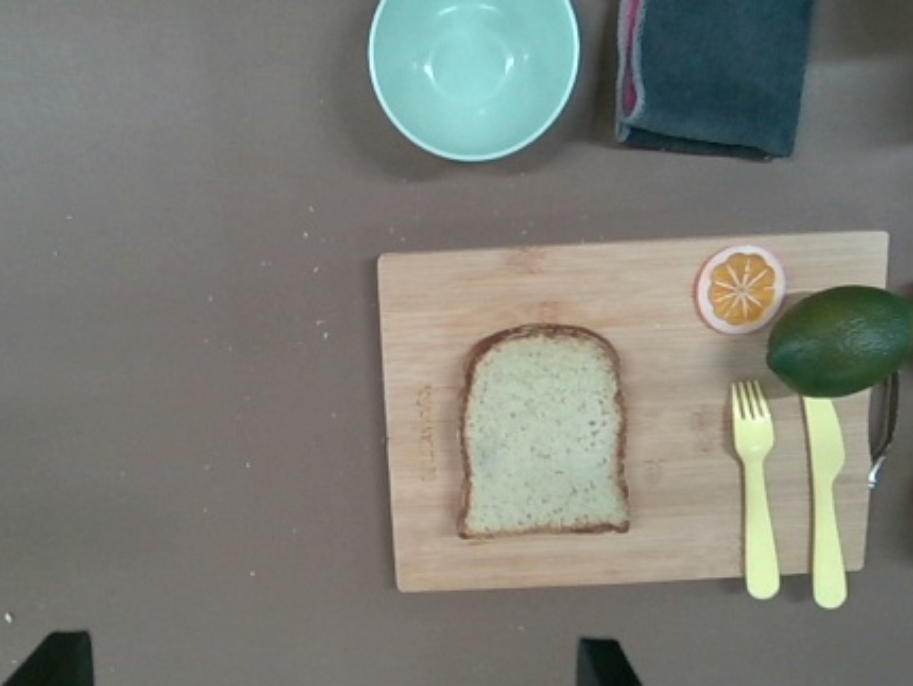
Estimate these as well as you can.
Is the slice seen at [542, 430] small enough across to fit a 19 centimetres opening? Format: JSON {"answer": true}
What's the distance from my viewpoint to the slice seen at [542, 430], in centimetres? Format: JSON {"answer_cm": 55.2}
